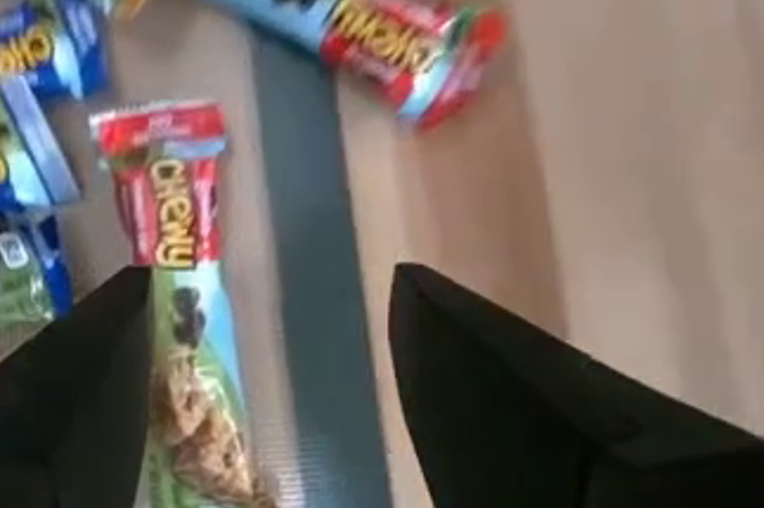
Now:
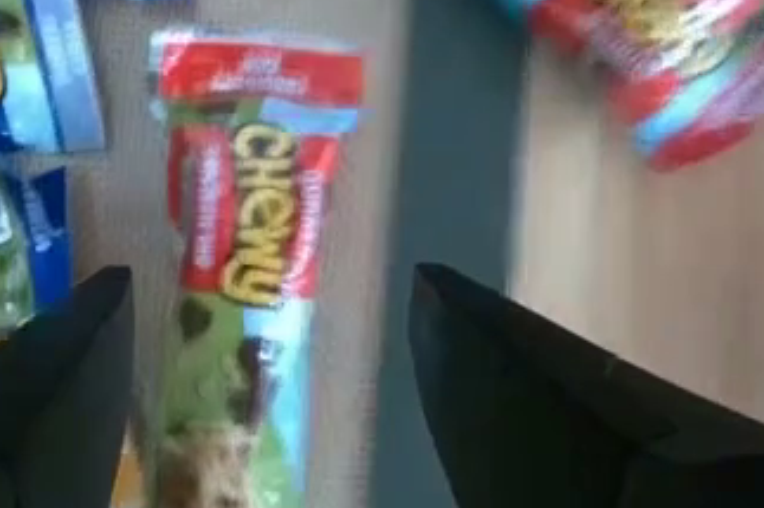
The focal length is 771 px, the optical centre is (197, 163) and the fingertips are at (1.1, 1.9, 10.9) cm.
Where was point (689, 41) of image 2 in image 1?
[411, 50]
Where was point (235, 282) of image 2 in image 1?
[164, 256]
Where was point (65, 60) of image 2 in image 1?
[41, 146]
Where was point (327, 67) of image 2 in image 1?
[200, 115]
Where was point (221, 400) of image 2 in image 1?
[169, 331]
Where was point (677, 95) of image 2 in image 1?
[416, 85]
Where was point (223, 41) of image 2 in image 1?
[134, 113]
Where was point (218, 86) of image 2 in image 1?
[136, 141]
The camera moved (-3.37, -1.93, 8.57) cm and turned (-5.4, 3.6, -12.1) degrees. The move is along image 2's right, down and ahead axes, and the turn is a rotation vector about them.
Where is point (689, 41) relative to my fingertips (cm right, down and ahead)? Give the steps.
Match in image 1: (411, 50)
Lens distortion: small
With the camera's turn undone = (411, 50) rotated by (5.4, -3.6, 12.1) degrees = (389, 20)
Parallax in x = 389 - 689 = -300 px
Pixels from centre = 389 - 197 = 192 px
Depth = (focal length · move right - pixels from centre · move ahead) / parallax = (771 · (-3.37) - 192 · 8.57) / (-300) = (-2598.27 - 1645.44) / (-300) = -4243.71 / (-300) = 14.1 cm
Right of the camera = (x - centre x) · depth / focal length = (689 - 197) · 14.1 / 771 = 9.0 cm
Down from the camera = (y - centre y) · depth / focal length = (41 - 163) · 14.1 / 771 = -2.2 cm
Offset = (right, down, depth) - fingertips = (9.0, -2.2, 14.1) - (1.1, 1.9, 10.9) = (7.9, -4.1, 3.2) cm
Would the fingertips close on that exact spot? no
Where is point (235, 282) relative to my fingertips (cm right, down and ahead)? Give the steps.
Match in image 1: (164, 256)
Lens distortion: small
With the camera's turn undone = (164, 256) rotated by (5.4, -3.6, 12.1) degrees = (105, 170)
Parallax in x = 105 - 235 = -130 px
Pixels from centre = 105 - 197 = -92 px
Depth = (focal length · move right - pixels from centre · move ahead) / parallax = (771 · (-3.37) - (-92) · 8.57) / (-130) = (-2598.27 - (-788.44)) / (-130) = -1809.83 / (-130) = 13.9 cm
Right of the camera = (x - centre x) · depth / focal length = (235 - 197) · 13.9 / 771 = 0.7 cm
Down from the camera = (y - centre y) · depth / focal length = (282 - 163) · 13.9 / 771 = 2.1 cm
Offset = (right, down, depth) - fingertips = (0.7, 2.1, 13.9) - (1.1, 1.9, 10.9) = (-0.4, 0.2, 3.0) cm
Would the fingertips close on that exact spot? no
